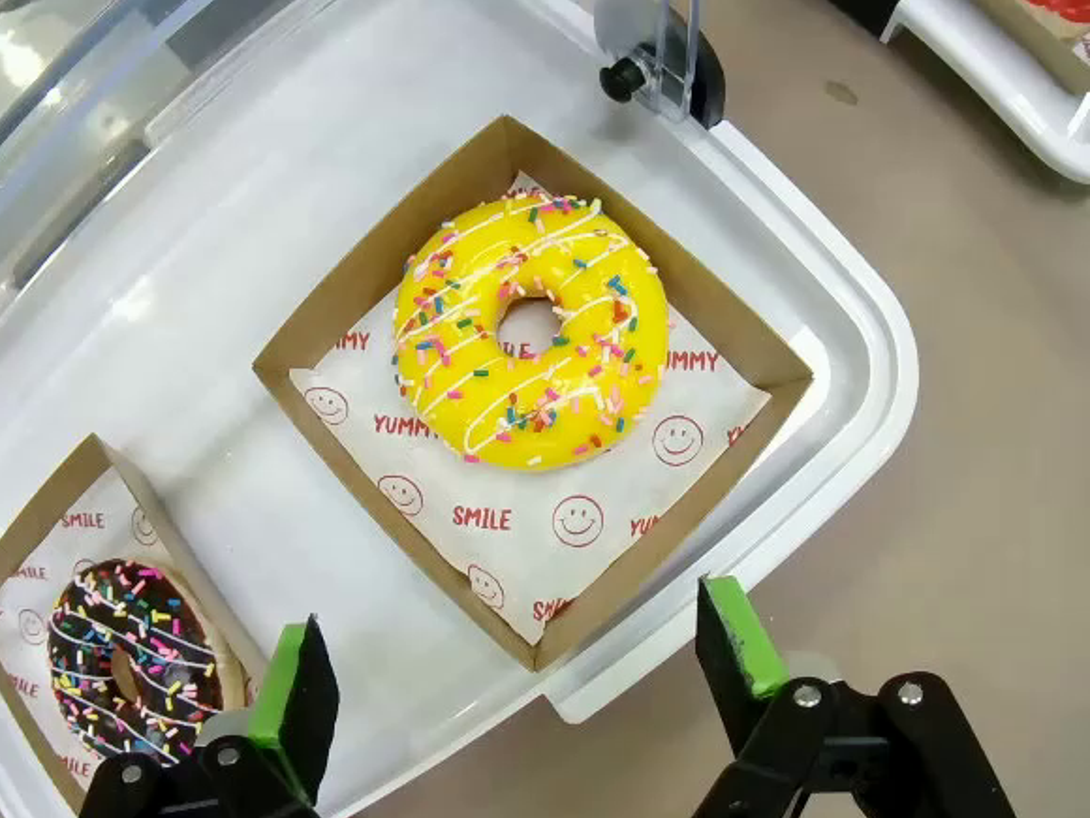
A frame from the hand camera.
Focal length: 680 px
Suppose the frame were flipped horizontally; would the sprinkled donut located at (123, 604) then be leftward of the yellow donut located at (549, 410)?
no
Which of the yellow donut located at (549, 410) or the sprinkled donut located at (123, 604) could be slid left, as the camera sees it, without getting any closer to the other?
the sprinkled donut
